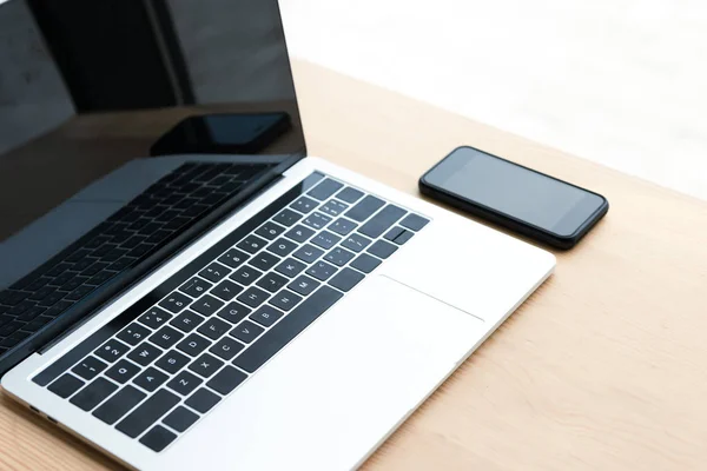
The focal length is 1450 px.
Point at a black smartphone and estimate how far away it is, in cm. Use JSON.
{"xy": [514, 197], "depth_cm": 98.6}
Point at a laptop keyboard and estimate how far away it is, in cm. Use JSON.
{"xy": [228, 311], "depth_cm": 90.8}
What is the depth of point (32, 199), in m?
0.861
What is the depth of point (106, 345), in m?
0.889
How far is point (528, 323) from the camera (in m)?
0.909
